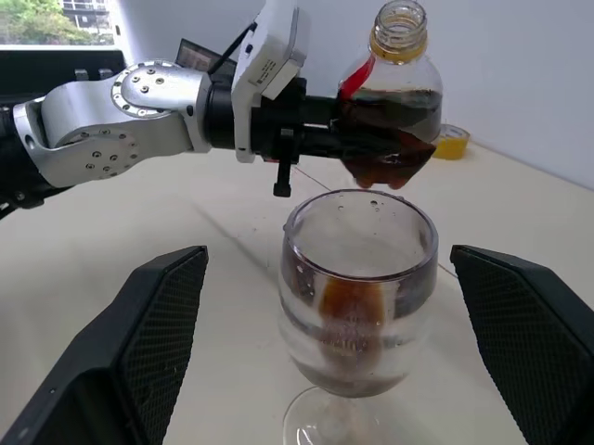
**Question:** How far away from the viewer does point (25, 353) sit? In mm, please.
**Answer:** 272

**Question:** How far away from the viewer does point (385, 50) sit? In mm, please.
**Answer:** 212

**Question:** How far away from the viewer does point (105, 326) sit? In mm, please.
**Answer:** 62

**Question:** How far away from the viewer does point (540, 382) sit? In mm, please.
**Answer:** 67

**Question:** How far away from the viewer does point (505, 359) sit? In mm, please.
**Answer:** 79

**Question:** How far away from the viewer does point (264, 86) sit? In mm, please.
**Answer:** 227

